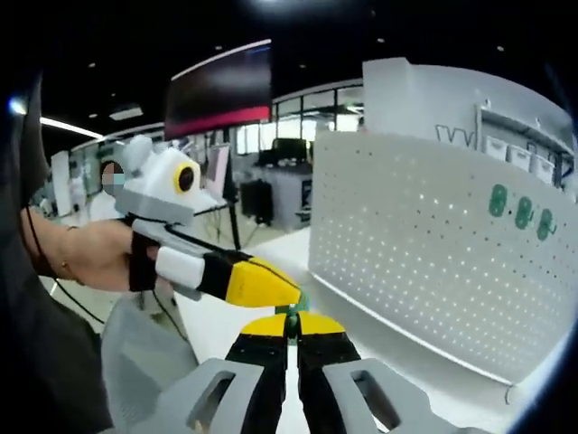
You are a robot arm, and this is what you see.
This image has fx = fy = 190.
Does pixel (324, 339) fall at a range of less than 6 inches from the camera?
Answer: Yes
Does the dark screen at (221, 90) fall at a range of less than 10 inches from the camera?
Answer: No
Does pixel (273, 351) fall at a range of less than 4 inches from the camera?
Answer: Yes
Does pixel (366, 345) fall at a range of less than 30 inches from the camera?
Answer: Yes
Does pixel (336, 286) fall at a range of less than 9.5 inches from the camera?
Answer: No
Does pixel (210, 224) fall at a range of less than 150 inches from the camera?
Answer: Yes
